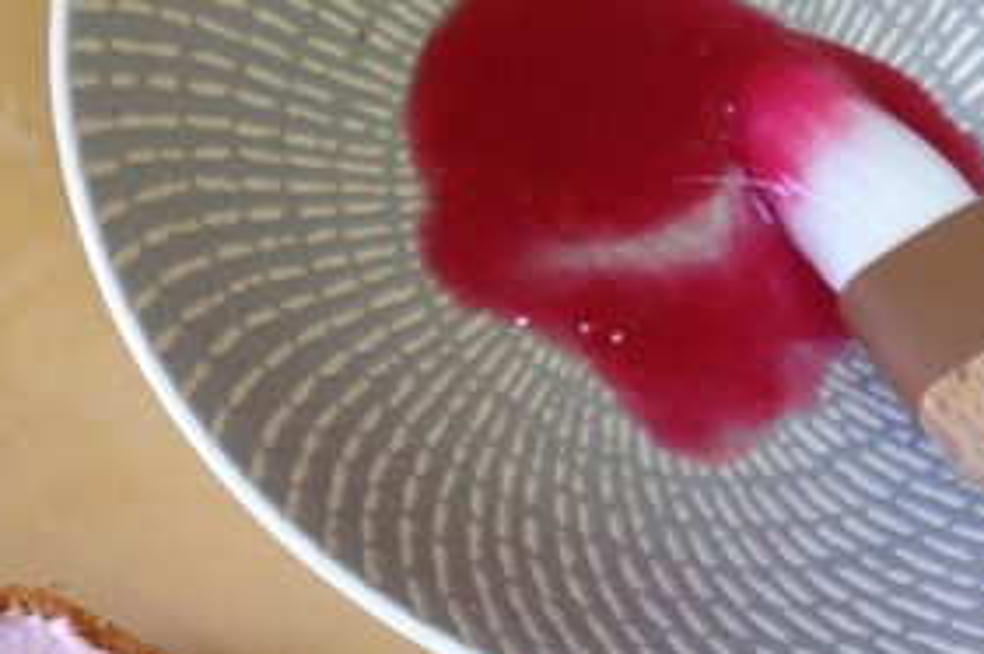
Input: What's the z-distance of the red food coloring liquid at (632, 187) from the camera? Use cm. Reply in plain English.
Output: That's 47.7 cm.
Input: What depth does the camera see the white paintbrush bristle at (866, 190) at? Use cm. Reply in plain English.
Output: That's 45.4 cm.
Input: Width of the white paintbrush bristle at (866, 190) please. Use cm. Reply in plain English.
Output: My estimate is 2.7 cm.
